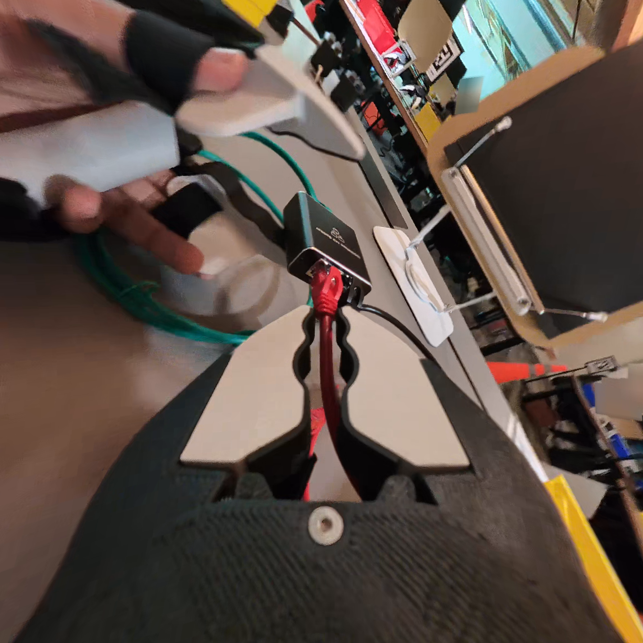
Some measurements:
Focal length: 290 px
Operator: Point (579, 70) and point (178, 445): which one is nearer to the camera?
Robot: Point (178, 445) is nearer the lens.
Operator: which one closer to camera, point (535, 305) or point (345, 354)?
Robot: Going with point (345, 354).
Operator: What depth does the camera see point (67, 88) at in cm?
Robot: 11.1 centimeters, roughly.
